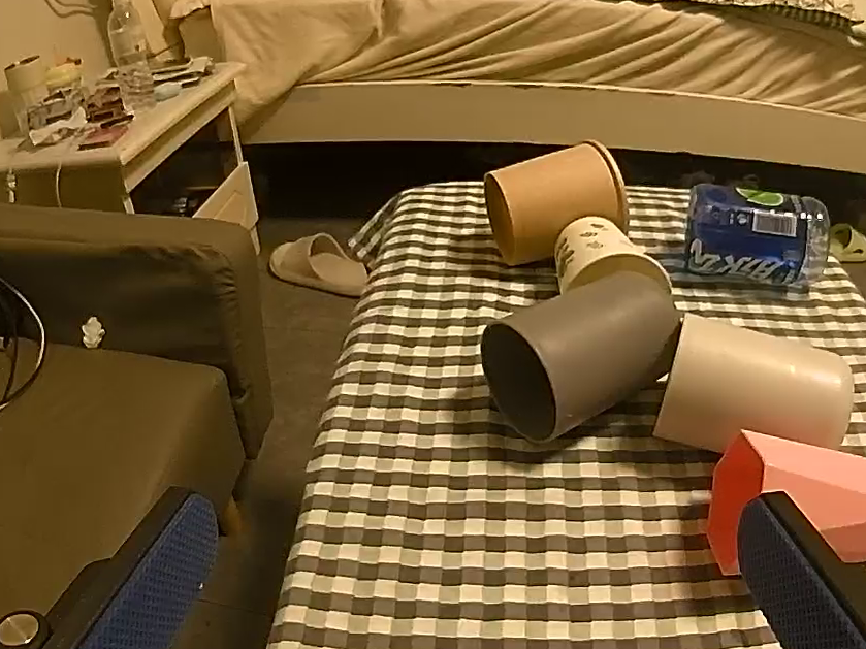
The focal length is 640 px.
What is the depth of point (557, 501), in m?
0.32
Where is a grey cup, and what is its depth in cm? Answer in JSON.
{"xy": [564, 359], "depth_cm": 31.9}
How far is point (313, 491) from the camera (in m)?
0.32
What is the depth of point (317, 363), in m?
1.15
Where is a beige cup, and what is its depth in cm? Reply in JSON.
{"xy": [536, 197], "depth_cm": 44.8}
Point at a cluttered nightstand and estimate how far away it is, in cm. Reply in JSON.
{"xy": [151, 164], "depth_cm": 94.8}
